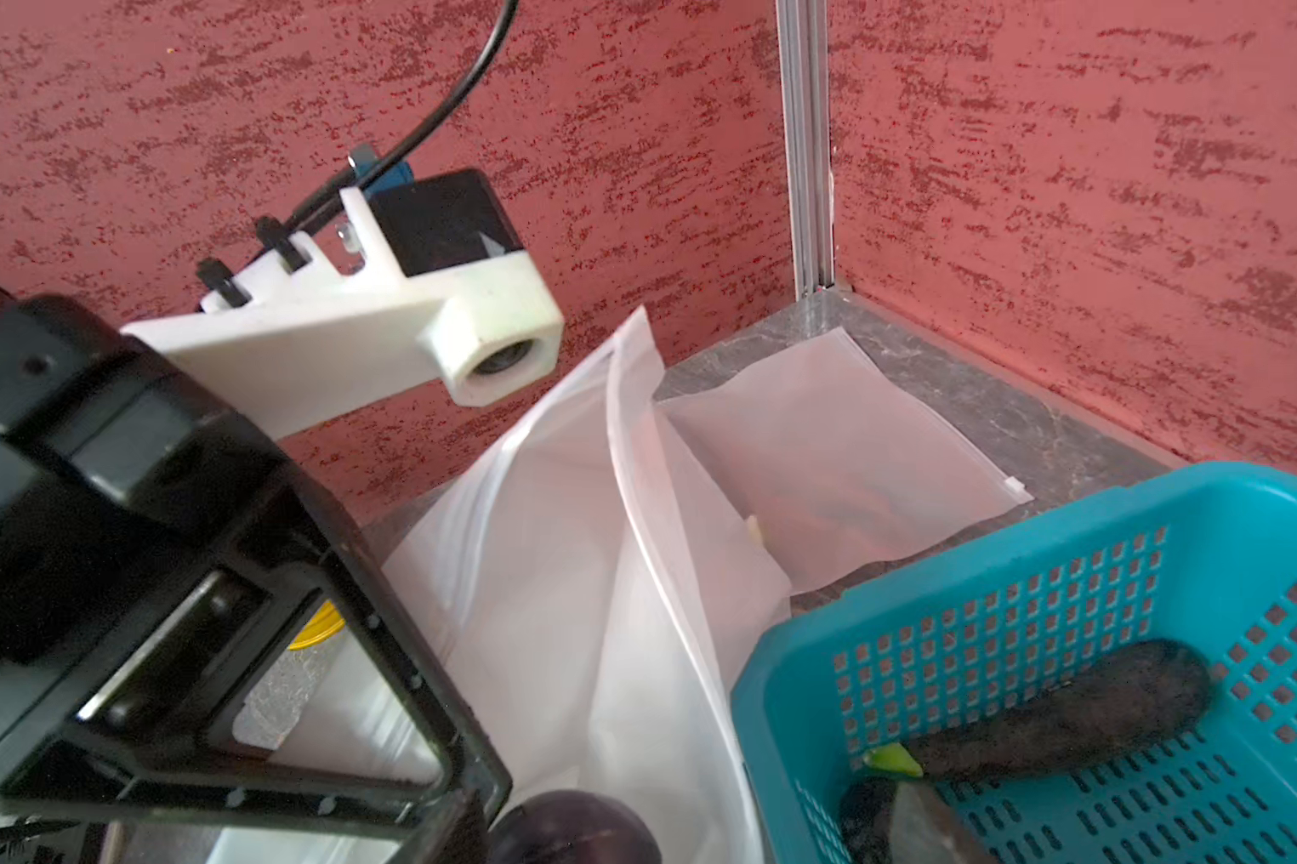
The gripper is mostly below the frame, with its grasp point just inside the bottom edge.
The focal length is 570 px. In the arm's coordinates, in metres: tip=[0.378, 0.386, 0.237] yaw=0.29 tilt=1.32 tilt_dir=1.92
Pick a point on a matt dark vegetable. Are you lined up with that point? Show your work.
Matt dark vegetable: pixel (1075, 715)
Spot straight below the gripper: below the image
Offset right in the image ~ 0.145 m
Offset up in the image ~ 0.100 m
Image right, in the arm's axes = (cos(yaw), sin(yaw)) = (cos(0.29), sin(0.29)) = (0.958, 0.286)
Image up, in the arm's axes = (-sin(yaw), cos(yaw)) = (-0.286, 0.958)
Move = offset right * image right + offset up * image up = 0.145 * (0.958, 0.286) + 0.100 * (-0.286, 0.958) = (0.110, 0.137) m
Target = tip + move = (0.378, 0.386) + (0.110, 0.137) = (0.488, 0.523) m
Distance to move = sqrt(0.110**2 + 0.137**2) = 0.176 m
Lined up (within 0.02 m)? 0.176 >= 0.02, so no
